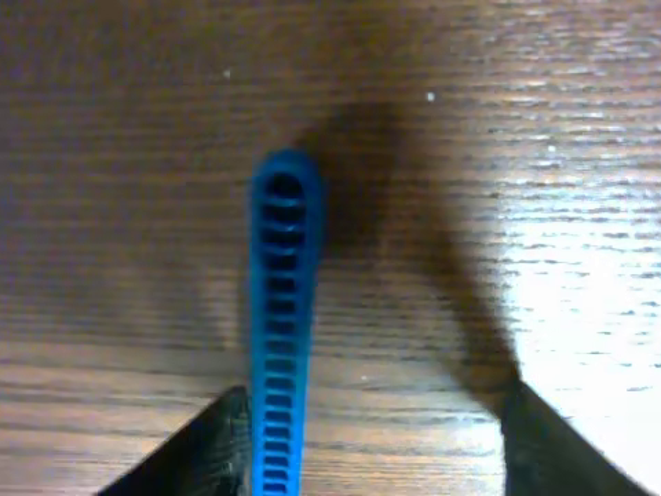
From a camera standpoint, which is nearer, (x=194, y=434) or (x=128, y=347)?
(x=194, y=434)

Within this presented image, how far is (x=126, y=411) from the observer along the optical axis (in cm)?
10.9

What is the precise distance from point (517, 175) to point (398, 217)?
21 mm

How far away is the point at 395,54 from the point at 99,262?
68 mm

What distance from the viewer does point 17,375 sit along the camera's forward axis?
0.107 metres

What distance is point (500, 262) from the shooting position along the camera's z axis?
0.268 ft

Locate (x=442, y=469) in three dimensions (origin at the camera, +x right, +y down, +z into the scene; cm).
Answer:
(2.7, 5.4, 10.7)

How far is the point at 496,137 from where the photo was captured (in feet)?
0.237

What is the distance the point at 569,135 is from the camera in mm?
71

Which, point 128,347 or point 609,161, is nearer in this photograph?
point 609,161

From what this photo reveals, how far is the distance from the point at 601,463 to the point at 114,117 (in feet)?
0.304

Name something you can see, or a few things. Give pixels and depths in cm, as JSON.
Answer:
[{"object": "blue handle", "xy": [282, 317], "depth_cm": 8.5}]

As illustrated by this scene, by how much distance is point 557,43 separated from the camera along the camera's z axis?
6.5 centimetres

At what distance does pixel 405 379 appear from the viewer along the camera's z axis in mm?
96

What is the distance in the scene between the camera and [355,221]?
0.081 metres

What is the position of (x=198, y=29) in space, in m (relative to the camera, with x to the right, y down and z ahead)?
(-0.020, -0.034, 0.070)

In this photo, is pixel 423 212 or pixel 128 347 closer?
pixel 423 212
